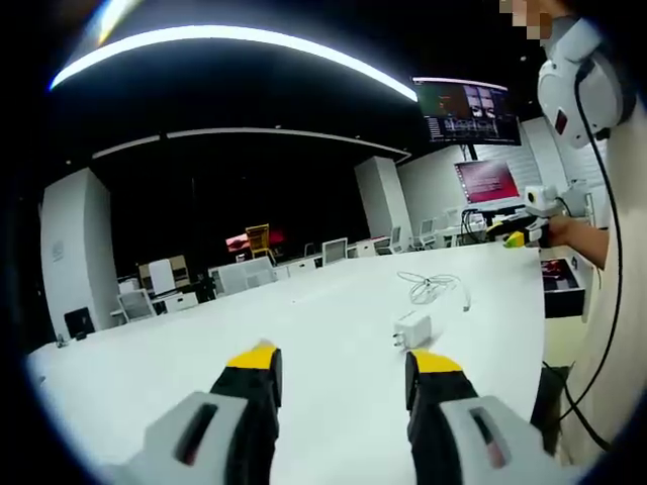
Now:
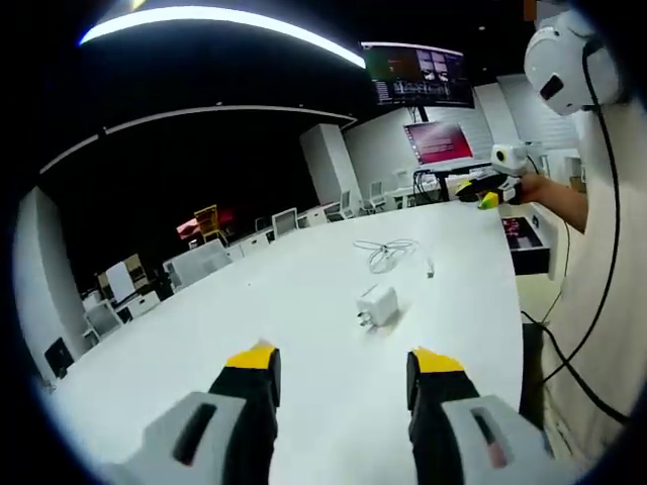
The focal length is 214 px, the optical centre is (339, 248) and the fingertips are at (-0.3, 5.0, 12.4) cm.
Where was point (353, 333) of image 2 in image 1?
[385, 355]
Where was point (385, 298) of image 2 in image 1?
[421, 323]
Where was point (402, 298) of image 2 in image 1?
[436, 326]
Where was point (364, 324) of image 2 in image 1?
[397, 345]
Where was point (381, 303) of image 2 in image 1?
[416, 327]
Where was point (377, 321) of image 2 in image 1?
[410, 344]
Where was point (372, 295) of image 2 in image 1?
[409, 319]
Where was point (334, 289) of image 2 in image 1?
[374, 314]
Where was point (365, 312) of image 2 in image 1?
[400, 334]
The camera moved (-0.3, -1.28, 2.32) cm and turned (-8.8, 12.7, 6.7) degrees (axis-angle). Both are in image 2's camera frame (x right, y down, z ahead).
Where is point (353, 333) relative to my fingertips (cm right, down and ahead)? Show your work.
Match in image 1: (385, 355)
Lens distortion: too large to triangulate
Estimated depth ≈ 24.4 cm
Right of the camera ≈ 1.7 cm
Down from the camera ≈ 10.3 cm
From the fingertips = (right, down, depth) - fingertips = (1.7, 10.3, 24.4) - (-0.3, 5.0, 12.4) = (2.0, 5.3, 12.0) cm
If I closed now, would that point be between the fingertips? no
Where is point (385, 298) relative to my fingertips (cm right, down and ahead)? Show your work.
Match in image 1: (421, 323)
Lens distortion: too large to triangulate
Estimated depth ≈ 24.1 cm
Right of the camera ≈ 5.4 cm
Down from the camera ≈ 5.8 cm
From the fingertips = (right, down, depth) - fingertips = (5.4, 5.8, 24.1) - (-0.3, 5.0, 12.4) = (5.7, 0.8, 11.7) cm
If I closed now, would that point be between the fingertips? no
